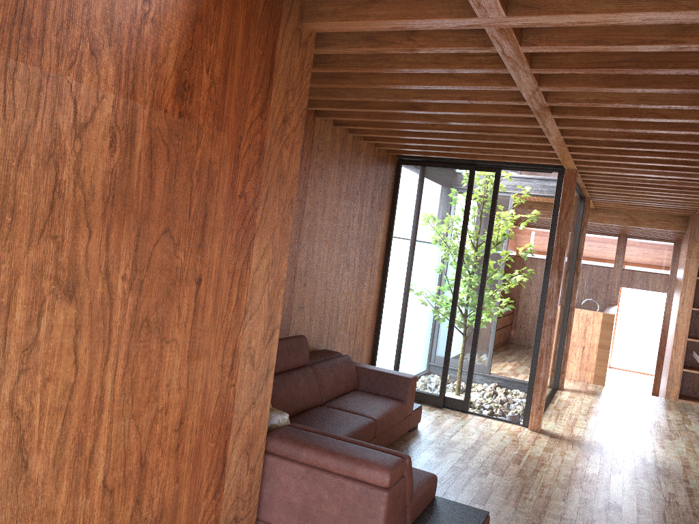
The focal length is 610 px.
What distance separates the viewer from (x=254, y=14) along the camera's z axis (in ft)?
7.01

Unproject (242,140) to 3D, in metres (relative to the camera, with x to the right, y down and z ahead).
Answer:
(-0.42, -0.45, 2.17)

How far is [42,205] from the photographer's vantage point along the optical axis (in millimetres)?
1476

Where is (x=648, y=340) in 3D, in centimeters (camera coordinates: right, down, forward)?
(565, 146, 1182)

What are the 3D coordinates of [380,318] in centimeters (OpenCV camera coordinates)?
(21, 52, 590)

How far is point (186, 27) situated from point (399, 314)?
427cm

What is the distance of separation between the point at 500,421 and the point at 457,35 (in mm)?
3892

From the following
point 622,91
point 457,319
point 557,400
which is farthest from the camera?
point 557,400

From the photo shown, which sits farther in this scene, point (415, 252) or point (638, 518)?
point (415, 252)

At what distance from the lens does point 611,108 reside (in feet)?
10.8

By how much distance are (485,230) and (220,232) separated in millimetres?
3812

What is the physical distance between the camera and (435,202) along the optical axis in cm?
571

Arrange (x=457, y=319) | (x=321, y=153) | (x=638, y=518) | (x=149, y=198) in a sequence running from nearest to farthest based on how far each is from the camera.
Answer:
1. (x=149, y=198)
2. (x=638, y=518)
3. (x=321, y=153)
4. (x=457, y=319)

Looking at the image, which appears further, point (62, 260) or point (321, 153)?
point (321, 153)

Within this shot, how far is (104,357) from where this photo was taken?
1.72 m

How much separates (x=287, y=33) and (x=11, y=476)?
5.75ft

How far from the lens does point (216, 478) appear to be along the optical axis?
2.31m

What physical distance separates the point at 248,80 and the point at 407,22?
639 millimetres

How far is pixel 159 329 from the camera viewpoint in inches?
75.2

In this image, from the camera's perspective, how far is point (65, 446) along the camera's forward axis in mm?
1639

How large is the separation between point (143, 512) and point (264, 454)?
0.77m

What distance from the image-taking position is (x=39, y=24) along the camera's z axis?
1406mm

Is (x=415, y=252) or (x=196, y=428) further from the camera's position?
(x=415, y=252)
